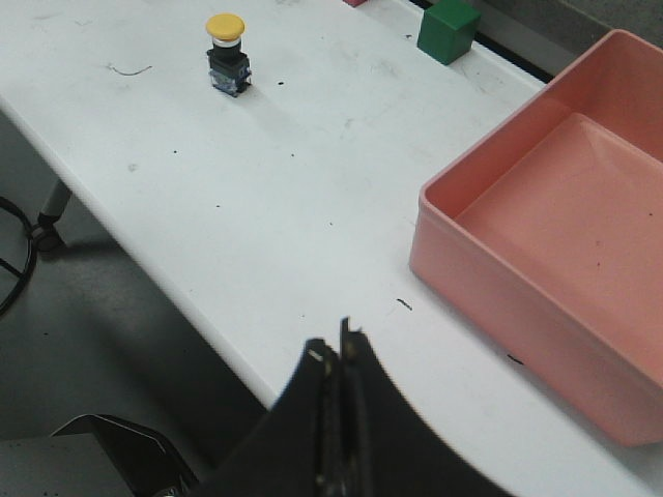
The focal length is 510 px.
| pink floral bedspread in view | false |
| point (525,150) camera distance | 52.4cm |
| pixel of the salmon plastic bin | (497,237) |
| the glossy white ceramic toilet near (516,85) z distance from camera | glossy white ceramic toilet not visible |
